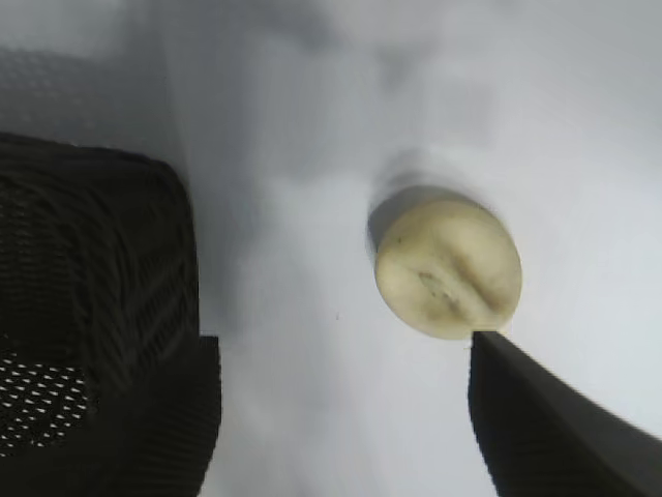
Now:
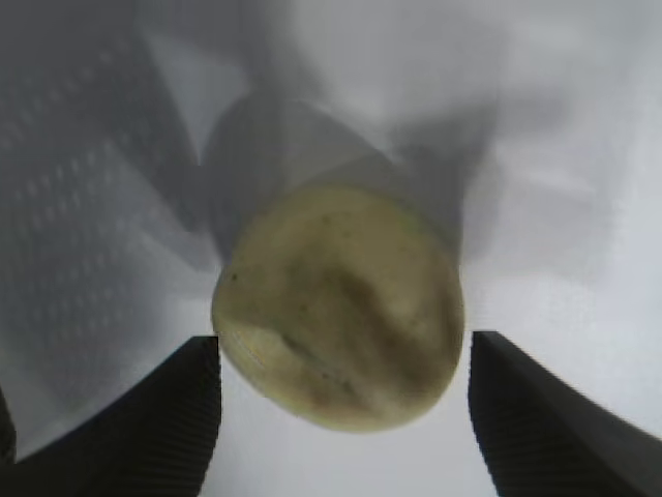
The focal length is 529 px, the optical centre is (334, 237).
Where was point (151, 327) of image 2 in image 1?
[302, 259]
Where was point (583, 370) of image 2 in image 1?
[604, 316]
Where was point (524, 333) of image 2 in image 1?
[565, 286]
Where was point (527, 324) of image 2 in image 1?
[567, 279]
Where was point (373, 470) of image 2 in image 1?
[443, 381]
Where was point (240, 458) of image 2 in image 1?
[346, 363]
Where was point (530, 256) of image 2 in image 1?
[575, 231]
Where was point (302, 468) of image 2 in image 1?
[390, 376]
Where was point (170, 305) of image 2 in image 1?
[318, 245]
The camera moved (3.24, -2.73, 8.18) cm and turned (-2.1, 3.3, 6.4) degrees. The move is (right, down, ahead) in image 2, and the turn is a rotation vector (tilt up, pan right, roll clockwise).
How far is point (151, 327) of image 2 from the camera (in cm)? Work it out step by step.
In image 1: (302, 259)
Lens distortion: small
Corrected for the turn = (302, 259) rotated by (2.1, -3.3, -6.4) degrees = (273, 245)
Disparity in x = 273 - 151 = 122 px
Pixels from centre = 273 - 334 = -61 px
Depth = (focal length * move right - pixels from centre * move ahead) / disparity = (529 * 3.24 - (-61) * 8.18) / 122 = (1713.96 - (-498.98)) / 122 = 2212.94 / 122 = 18.1 cm
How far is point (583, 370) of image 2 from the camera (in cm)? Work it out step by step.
In image 1: (604, 316)
Lens distortion: small
Corrected for the turn = (604, 316) rotated by (2.1, -3.3, -6.4) degrees = (572, 267)
Disparity in y = 267 - 370 = -103 px
Pixels from centre = 267 - 237 = 30 px
Depth = (focal length * move down - pixels from centre * move ahead) / disparity = (529 * (-2.73) - 30 * 8.18) / (-103) = (-1444.17 - 245.4) / (-103) = -1689.57 / (-103) = 16.4 cm
